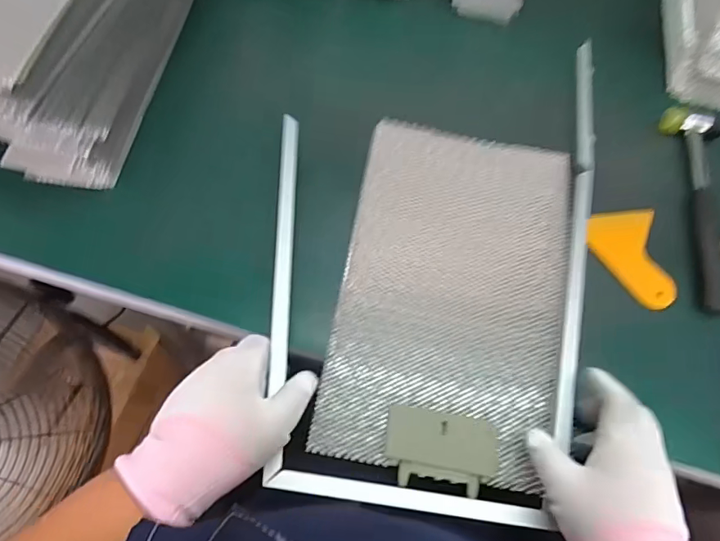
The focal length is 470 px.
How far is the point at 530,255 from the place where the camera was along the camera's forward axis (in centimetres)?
45.2

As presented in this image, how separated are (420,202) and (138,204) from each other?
36.8 cm

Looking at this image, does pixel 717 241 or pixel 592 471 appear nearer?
pixel 592 471

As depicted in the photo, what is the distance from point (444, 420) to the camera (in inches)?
14.52

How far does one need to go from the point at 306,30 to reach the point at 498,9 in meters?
0.246

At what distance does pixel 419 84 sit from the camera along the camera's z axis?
2.041 feet

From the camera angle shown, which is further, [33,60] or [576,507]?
[33,60]

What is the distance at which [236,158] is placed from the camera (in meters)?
0.650

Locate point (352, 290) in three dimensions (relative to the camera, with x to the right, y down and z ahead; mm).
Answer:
(-7, 18, 420)

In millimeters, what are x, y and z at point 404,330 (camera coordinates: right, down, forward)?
(39, 52, 413)

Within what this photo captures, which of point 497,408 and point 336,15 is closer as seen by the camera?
point 497,408

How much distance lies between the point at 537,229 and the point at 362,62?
334mm

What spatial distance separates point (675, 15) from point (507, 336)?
48.9 centimetres

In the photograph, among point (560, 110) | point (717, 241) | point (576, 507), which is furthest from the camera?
point (560, 110)

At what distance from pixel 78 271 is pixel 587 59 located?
655 millimetres

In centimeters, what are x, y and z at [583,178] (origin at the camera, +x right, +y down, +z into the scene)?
(22.4, -9.2, 47.6)

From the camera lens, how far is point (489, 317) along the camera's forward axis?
1.392 feet

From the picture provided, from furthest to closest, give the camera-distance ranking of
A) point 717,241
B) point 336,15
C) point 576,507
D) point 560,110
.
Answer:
point 336,15 > point 560,110 > point 717,241 > point 576,507

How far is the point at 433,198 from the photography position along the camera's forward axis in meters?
0.483

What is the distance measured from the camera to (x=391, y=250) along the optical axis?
1.473 ft

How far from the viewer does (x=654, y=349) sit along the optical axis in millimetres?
449

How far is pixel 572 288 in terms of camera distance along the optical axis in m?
0.415

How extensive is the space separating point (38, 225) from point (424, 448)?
1.581 ft
